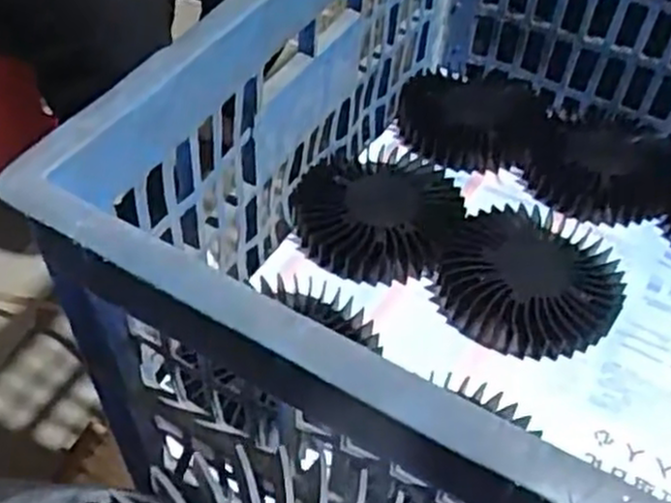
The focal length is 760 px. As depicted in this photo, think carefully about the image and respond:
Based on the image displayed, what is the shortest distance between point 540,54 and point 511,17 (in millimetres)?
51

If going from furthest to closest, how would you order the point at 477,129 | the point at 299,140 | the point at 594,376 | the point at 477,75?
the point at 477,75 → the point at 477,129 → the point at 299,140 → the point at 594,376

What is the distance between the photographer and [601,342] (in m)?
0.644

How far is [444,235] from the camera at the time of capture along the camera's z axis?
2.263ft

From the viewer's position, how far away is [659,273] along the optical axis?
0.700 metres

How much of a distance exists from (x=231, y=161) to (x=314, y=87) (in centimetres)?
11.5

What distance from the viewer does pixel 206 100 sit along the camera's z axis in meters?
0.501

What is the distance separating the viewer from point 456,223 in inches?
27.45

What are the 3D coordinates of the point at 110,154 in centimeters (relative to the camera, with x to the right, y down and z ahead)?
(-12.8, -5.5, 43.4)

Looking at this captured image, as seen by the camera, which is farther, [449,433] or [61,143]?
[61,143]

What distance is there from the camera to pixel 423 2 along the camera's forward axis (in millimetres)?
790

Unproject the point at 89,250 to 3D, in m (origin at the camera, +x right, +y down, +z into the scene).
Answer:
(-0.120, -0.001, 0.369)

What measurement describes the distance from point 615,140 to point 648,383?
0.923 ft

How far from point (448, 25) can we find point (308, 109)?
273 mm

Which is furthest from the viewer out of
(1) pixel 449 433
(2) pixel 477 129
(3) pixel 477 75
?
(3) pixel 477 75

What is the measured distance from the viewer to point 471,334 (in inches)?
25.70

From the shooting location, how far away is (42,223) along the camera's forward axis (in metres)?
0.377

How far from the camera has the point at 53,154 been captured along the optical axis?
405 mm

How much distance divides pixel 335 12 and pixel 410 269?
0.752ft

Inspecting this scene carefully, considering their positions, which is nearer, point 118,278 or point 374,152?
point 118,278

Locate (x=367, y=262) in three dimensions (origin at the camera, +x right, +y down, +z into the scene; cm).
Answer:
(2.9, 1.0, 68.4)

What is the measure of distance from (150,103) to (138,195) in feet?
0.186

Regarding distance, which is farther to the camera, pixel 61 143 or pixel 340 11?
pixel 340 11
